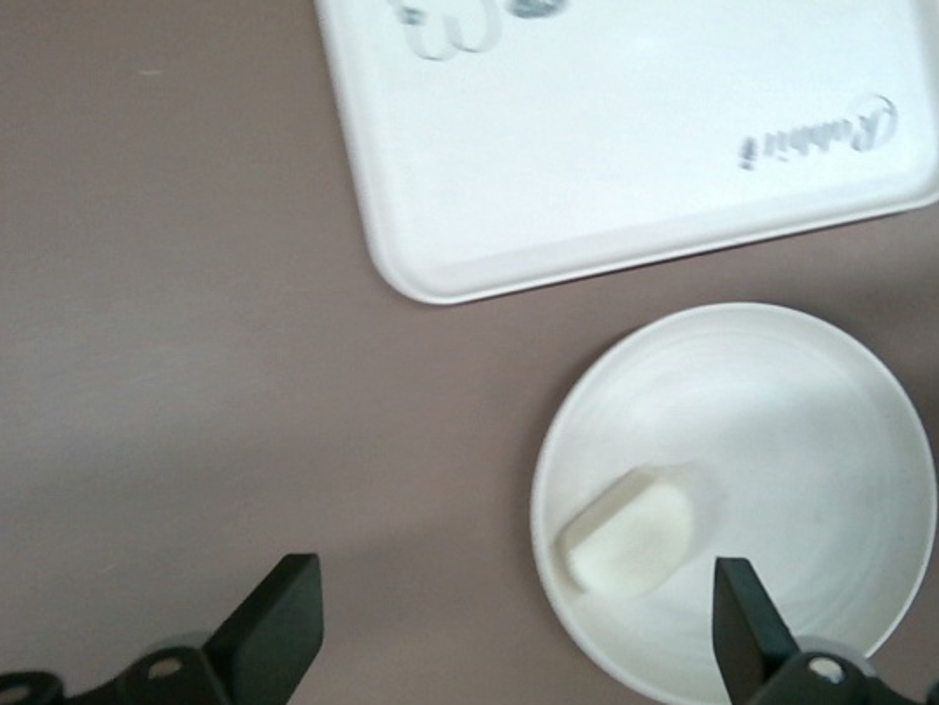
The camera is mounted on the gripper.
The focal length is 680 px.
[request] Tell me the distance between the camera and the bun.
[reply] About 12.3 inches.
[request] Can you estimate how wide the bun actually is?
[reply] About 2.6 inches.
